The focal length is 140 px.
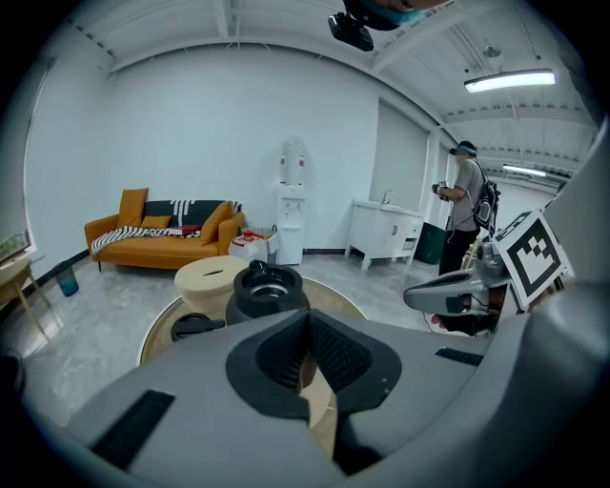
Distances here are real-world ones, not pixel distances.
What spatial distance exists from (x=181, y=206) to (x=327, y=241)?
183.8cm

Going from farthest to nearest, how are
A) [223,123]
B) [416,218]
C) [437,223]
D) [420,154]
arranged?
[437,223] → [420,154] → [416,218] → [223,123]

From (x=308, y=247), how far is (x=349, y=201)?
0.826 metres

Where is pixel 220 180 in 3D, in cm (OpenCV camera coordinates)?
(-93.7, -65.7, 138.2)

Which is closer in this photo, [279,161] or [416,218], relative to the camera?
[279,161]

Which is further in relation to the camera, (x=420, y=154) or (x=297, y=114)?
(x=420, y=154)

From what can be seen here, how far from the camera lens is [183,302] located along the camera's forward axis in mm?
339

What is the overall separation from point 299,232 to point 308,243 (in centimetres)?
42.3

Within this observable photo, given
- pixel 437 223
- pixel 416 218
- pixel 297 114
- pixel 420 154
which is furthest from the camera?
pixel 437 223

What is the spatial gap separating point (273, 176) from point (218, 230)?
90.4cm

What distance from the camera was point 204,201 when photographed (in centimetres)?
136.8

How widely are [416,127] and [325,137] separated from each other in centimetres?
206.0

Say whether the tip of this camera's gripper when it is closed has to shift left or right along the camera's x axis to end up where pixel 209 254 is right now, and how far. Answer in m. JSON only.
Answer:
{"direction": "left", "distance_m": 0.720}

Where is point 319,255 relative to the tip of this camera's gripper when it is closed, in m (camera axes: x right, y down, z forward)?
(0.175, 0.156, 1.835)

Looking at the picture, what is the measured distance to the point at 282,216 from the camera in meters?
1.404

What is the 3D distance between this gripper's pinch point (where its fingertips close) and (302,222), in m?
1.401

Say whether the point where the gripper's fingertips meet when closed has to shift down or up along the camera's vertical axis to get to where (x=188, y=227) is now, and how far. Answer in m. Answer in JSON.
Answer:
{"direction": "up", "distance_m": 0.176}

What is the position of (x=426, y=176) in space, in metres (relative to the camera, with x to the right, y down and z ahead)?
(2.402, -1.276, 2.257)

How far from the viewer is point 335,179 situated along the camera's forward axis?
5.648ft

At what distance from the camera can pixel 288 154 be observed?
1289 mm

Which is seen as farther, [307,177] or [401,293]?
[307,177]

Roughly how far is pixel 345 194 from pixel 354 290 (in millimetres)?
1200

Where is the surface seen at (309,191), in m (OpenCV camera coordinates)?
(0.036, -0.595, 1.681)

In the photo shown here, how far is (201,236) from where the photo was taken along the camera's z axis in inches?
39.53

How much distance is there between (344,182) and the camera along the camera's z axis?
5.771 feet

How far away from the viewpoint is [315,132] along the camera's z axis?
1475 mm

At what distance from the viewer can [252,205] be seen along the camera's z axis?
1.560m
